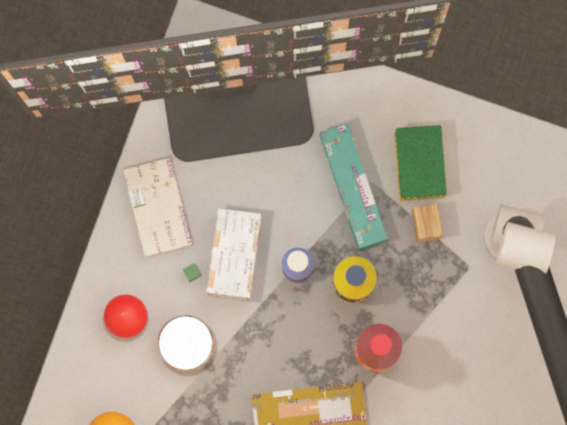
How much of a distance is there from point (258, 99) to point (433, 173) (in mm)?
292

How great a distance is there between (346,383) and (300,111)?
1.384 feet

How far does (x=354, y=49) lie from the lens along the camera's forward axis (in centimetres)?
272.6

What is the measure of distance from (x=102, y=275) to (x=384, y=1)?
98.5 cm

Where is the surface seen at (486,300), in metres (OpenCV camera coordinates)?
(0.308, 0.134, 2.963)

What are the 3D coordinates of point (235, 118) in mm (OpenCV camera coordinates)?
(-74, -144, 2988)

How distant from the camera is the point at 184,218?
116.39 inches

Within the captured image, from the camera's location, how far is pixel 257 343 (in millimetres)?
2956

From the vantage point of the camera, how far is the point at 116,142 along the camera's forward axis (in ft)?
11.998

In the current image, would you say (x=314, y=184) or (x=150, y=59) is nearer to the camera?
(x=150, y=59)

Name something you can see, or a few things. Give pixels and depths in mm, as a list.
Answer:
- box [158, 207]: 2958 mm
- bottle [377, 348]: 2778 mm

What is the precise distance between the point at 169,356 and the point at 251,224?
23.3 centimetres

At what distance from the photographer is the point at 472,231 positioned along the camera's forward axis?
9.762 ft

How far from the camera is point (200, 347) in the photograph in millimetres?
2922

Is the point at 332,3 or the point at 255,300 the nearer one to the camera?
the point at 255,300

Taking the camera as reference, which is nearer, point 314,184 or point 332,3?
point 314,184

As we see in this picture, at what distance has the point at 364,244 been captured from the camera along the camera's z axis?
2.933 meters

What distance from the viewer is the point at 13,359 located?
3.611 meters
